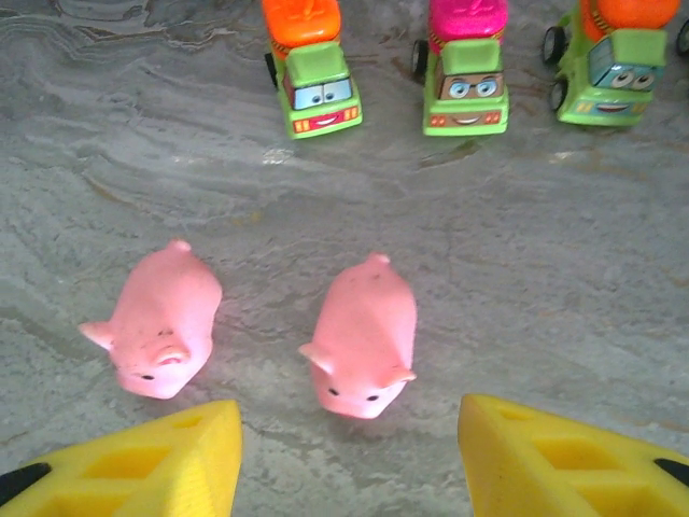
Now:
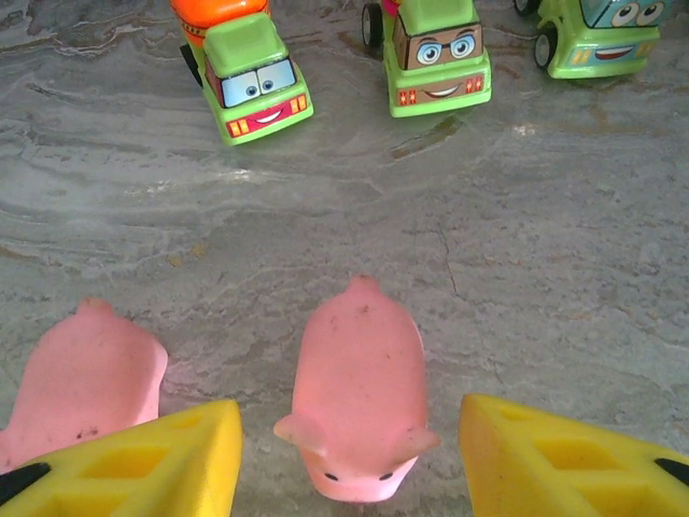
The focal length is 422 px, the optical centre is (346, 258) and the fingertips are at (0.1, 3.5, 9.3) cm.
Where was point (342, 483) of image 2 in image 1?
[340, 398]
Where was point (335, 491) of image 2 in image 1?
[334, 404]
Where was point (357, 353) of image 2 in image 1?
[366, 307]
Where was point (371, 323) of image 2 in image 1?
[380, 287]
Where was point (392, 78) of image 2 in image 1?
[427, 103]
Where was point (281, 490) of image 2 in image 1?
[293, 405]
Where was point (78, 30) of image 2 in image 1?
[183, 27]
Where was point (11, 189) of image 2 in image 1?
[118, 148]
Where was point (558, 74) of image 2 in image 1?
[565, 118]
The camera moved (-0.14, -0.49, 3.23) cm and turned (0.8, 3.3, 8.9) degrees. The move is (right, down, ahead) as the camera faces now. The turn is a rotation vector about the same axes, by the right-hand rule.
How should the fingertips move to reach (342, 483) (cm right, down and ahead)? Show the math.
In image 1: (340, 398)
Lens distortion: small
Corrected for the turn = (340, 398) rotated by (-0.8, -3.3, -8.9) degrees = (338, 406)
Disparity in y = 406 - 483 = -77 px
Pixels from centre = 406 - 258 = 148 px
Depth = (focal length × move down - pixels from centre × move ahead) / disparity = (422 × (-0.49) - 148 × 3.23) / (-77) = (-206.78 - 478.04) / (-77) = -684.82 / (-77) = 8.9 cm
Right of the camera = (x - centre x) × depth / focal length = (342 - 346) × 8.9 / 422 = -0.1 cm
Down from the camera = (y - centre y) × depth / focal length = (483 - 258) × 8.9 / 422 = 4.7 cm
From the fingertips = (right, down, depth) - fingertips = (-0.1, 4.7, 8.9) - (0.1, 3.5, 9.3) = (-0.2, 1.2, -0.4) cm
Is that point where the fingertips would close? yes
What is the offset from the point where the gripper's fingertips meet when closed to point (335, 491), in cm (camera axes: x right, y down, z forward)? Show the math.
In image 1: (334, 404)
Lens distortion: small
Corrected for the turn = (334, 404) rotated by (-0.8, -3.3, -8.9) degrees = (333, 413)
Disparity in y = 413 - 491 = -78 px
Pixels from centre = 413 - 258 = 155 px
Depth = (focal length × move down - pixels from centre × move ahead) / disparity = (422 × (-0.49) - 155 × 3.23) / (-78) = (-206.78 - 500.65) / (-78) = -707.43 / (-78) = 9.1 cm
Right of the camera = (x - centre x) × depth / focal length = (335 - 346) × 9.1 / 422 = -0.2 cm
Down from the camera = (y - centre y) × depth / focal length = (491 - 258) × 9.1 / 422 = 5.0 cm
From the fingertips = (right, down, depth) - fingertips = (-0.2, 5.0, 9.1) - (0.1, 3.5, 9.3) = (-0.3, 1.5, -0.2) cm
Is that point where the fingertips would close? maybe
